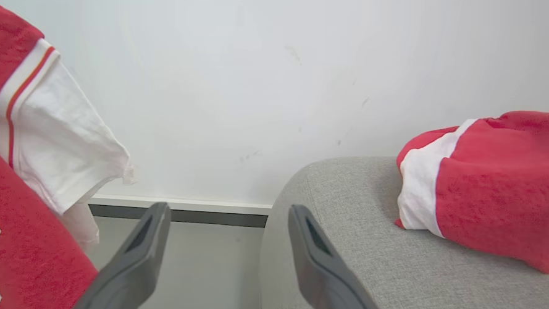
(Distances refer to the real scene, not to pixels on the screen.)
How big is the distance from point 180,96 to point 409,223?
49.3 cm

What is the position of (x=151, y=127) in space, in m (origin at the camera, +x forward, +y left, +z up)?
(0.641, 0.270, 0.061)

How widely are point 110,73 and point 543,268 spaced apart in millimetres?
683

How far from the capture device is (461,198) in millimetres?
257

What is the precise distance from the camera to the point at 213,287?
60.3cm

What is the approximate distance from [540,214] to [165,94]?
1.938 feet

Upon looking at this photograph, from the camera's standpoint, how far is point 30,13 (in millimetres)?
520

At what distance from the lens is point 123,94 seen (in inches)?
23.77

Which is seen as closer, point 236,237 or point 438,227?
point 438,227

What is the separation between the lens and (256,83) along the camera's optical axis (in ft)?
2.037

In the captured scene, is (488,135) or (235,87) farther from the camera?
(235,87)

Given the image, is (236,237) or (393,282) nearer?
(393,282)

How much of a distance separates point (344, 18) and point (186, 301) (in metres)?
0.612

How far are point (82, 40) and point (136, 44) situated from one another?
4.09 inches

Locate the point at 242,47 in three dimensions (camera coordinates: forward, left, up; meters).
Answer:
(0.588, 0.063, 0.200)

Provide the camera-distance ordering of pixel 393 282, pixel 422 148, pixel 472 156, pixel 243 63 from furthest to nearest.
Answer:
1. pixel 243 63
2. pixel 422 148
3. pixel 472 156
4. pixel 393 282

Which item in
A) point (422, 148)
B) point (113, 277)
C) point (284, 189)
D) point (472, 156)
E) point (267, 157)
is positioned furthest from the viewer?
point (267, 157)

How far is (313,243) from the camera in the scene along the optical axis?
0.283ft

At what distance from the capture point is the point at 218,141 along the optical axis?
67.1 cm

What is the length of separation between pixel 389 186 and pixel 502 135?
11.3 centimetres

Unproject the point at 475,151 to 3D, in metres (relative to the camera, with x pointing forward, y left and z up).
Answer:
(0.297, -0.181, 0.002)

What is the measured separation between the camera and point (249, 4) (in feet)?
1.832

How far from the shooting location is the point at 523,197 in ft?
0.744
